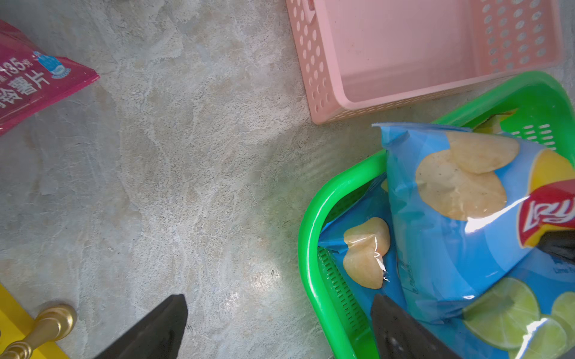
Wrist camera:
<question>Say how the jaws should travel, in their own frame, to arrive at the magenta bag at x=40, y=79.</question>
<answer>Left 0.19 meters, then up 0.09 meters, then forward 0.11 meters.</answer>
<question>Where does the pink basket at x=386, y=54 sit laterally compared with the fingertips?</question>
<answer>Right 0.15 meters.</answer>
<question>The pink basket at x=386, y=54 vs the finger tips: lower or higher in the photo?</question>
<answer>Higher.</answer>
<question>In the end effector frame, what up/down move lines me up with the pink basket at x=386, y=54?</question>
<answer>Up 0.12 meters.</answer>
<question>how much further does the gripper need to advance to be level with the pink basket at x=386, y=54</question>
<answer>0.26 meters.</answer>
